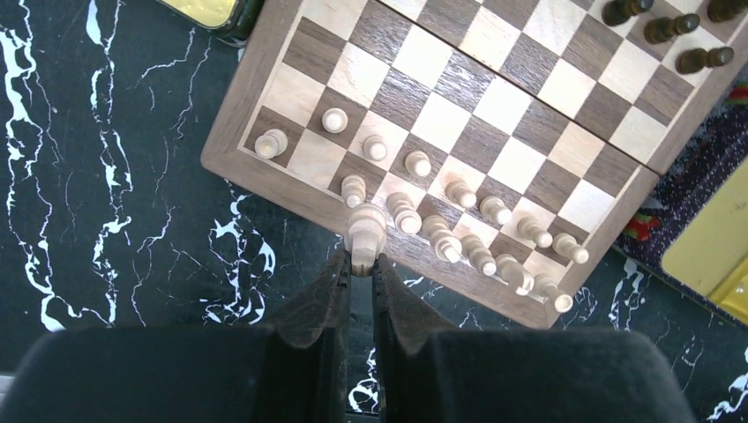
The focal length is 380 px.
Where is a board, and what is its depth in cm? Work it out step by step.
Pixel: (419, 96)
Edges: (242, 60), (610, 243)
Apparent size = √((610 − 242)² + (243 − 60)²) = 411 px
True size ≈ 28.4 cm
Depth = focal length × true size / apparent size = 380 × 28.4 / 411 = 26.3 cm
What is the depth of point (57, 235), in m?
0.285
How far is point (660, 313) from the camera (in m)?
0.327
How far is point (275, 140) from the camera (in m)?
0.220
